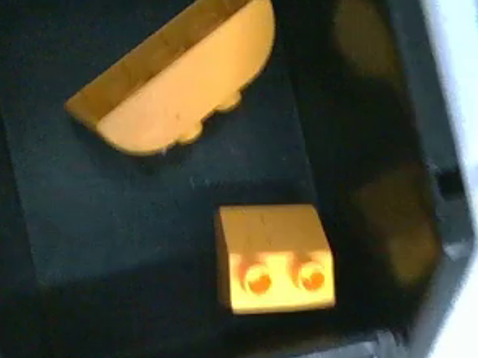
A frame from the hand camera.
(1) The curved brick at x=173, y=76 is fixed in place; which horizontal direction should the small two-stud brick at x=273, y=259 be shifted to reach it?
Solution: left
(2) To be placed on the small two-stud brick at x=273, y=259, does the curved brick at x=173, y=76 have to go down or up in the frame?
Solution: down
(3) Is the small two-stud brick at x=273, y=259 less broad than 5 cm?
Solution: yes
